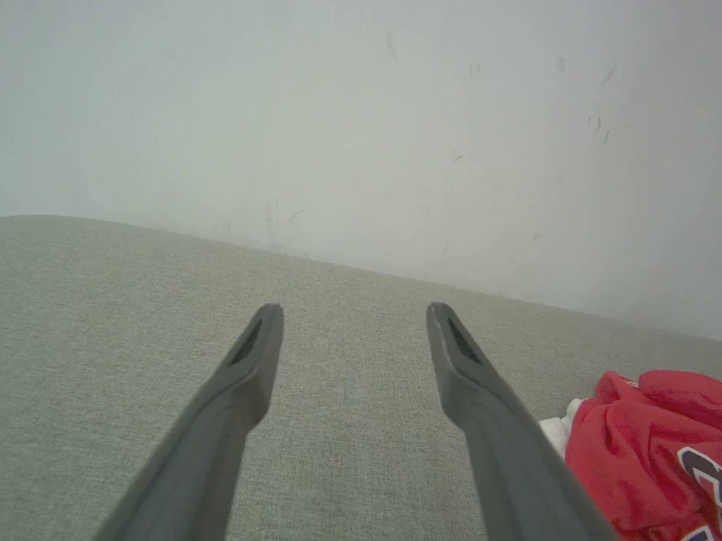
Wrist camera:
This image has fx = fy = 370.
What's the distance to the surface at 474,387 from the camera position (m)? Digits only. 0.076
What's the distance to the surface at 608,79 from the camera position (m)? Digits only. 0.434
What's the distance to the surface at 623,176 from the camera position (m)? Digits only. 0.495
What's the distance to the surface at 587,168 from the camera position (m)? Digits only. 0.491
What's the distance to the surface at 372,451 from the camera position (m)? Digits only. 0.209
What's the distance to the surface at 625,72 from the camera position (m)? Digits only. 0.429
